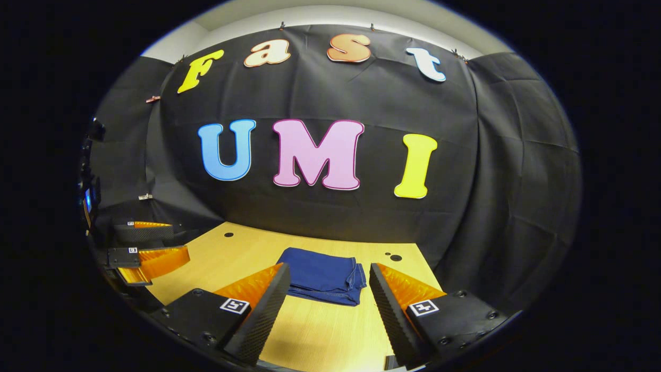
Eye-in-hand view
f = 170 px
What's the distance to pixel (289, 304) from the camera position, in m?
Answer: Roughly 0.394 metres.
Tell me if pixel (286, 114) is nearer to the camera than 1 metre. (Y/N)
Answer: Y.
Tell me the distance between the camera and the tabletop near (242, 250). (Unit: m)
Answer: 0.660 metres.
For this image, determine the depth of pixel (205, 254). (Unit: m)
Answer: I'd say 0.560 metres.
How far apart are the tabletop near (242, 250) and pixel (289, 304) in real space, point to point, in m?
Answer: It comes to 0.395 metres.
